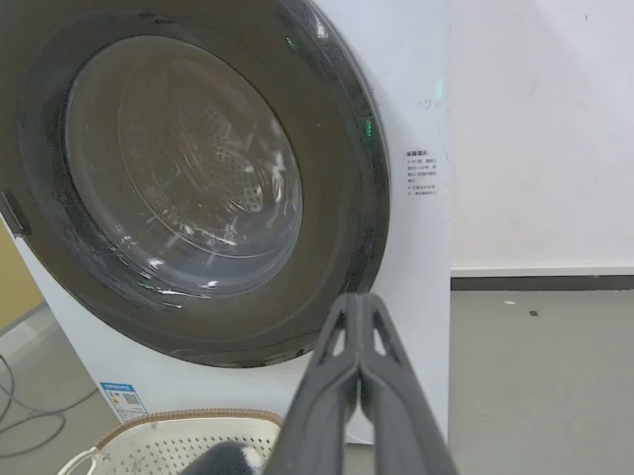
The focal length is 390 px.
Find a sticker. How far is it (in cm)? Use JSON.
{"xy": [422, 161], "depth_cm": 38.7}
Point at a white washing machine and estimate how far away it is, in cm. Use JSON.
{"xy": [207, 138], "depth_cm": 45.4}
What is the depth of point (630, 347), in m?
0.793
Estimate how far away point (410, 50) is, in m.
0.339
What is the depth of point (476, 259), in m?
0.990
